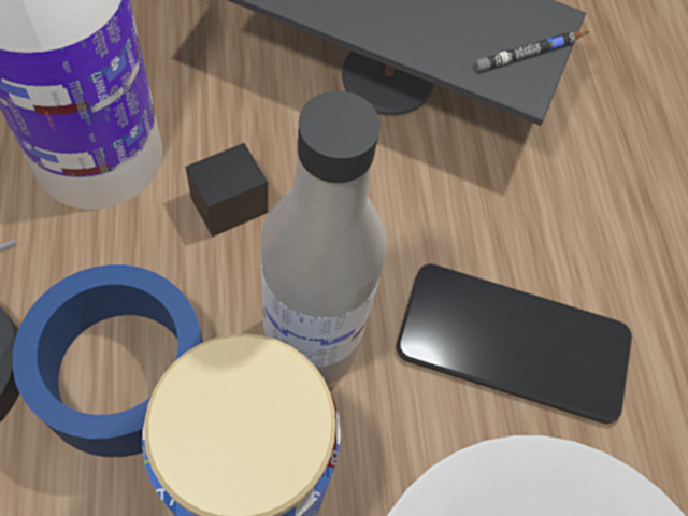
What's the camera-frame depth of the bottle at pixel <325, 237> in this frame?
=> Approximately 32.5 centimeters
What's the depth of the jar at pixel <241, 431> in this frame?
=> Approximately 32.4 centimeters
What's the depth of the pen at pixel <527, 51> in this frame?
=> Approximately 49.3 centimeters
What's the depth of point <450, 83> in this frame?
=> Approximately 48.6 centimeters
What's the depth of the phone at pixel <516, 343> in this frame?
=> Approximately 49.0 centimeters
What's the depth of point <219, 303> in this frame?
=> Approximately 49.4 centimeters
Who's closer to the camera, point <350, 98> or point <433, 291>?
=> Point <350, 98>
